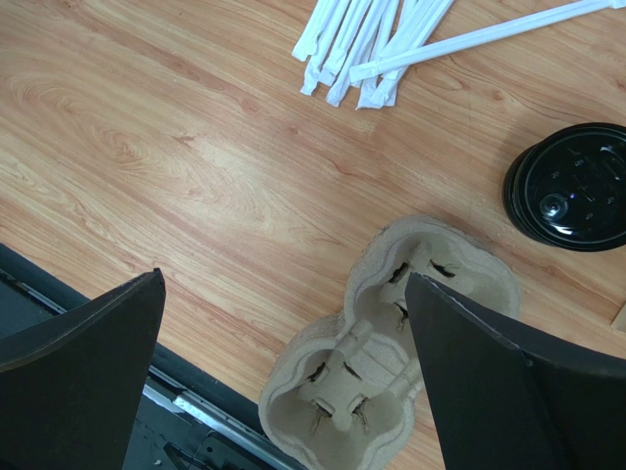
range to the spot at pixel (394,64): 37.3 cm
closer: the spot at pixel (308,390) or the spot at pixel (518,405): The spot at pixel (518,405)
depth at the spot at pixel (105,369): 10.0 cm
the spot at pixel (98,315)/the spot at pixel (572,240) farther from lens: The spot at pixel (572,240)
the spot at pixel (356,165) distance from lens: 39.9 cm
